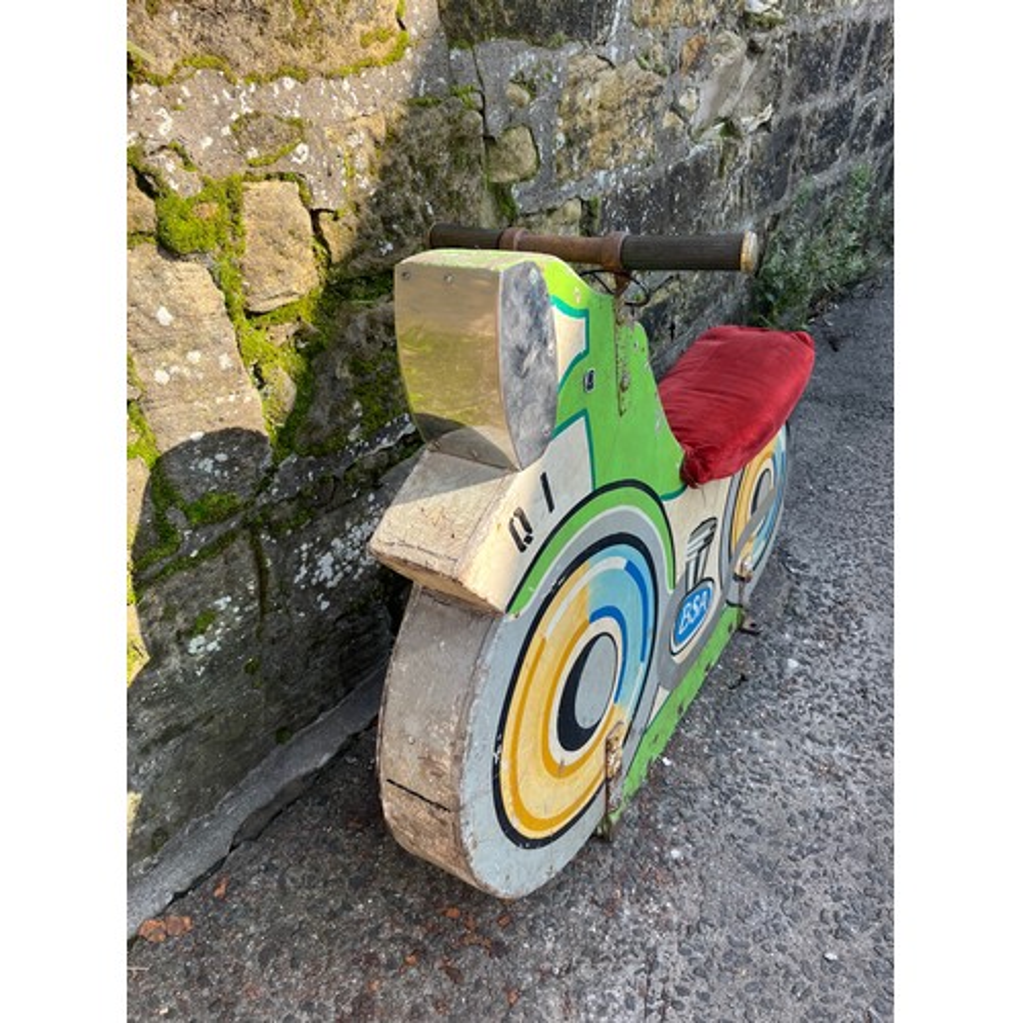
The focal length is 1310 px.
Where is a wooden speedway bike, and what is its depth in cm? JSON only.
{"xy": [561, 539], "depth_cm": 144.8}
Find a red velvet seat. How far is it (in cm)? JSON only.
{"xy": [733, 395], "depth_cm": 181.8}
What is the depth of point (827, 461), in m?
2.644
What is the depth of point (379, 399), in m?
1.740
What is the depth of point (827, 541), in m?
2.358
